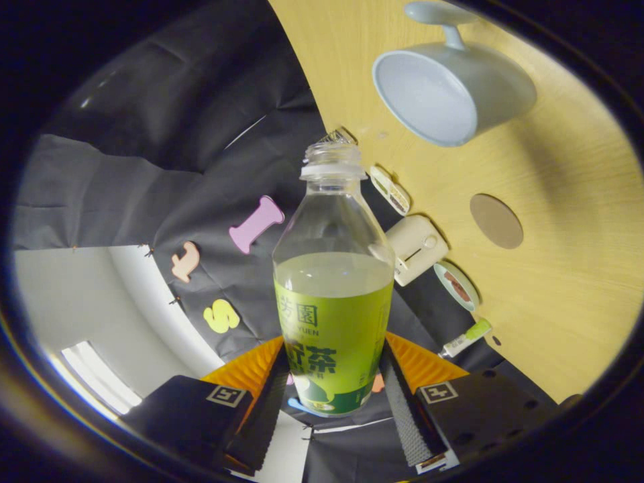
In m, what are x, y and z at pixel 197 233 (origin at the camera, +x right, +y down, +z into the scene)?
(-0.669, -0.050, 1.021)

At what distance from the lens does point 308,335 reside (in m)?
0.09

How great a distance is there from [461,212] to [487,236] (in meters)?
0.08

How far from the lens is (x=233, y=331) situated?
1031 mm

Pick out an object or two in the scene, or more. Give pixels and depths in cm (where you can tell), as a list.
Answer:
- round dish [456,285]
- round brown coaster [496,221]: 27.2 cm
- clear plastic bottle [333,282]
- wooden table [578,282]
- pale blue cup [447,90]
- small white-and-green tube [465,340]: 47.7 cm

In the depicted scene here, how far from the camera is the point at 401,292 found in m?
0.79

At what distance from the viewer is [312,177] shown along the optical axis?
0.331ft

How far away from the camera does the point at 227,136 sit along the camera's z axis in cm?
82.8

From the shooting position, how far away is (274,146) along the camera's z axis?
863 millimetres

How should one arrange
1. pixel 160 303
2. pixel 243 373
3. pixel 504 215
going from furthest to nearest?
pixel 160 303
pixel 504 215
pixel 243 373

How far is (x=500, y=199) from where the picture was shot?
0.23 m

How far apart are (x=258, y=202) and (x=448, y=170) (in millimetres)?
789

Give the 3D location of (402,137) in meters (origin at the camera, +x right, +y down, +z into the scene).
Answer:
(0.154, -0.238, 0.358)

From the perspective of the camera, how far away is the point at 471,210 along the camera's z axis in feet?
1.08

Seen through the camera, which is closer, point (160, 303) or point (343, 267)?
point (343, 267)

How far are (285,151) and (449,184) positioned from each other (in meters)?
0.73

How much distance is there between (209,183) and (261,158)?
0.33 m

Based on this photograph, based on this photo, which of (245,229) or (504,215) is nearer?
(504,215)
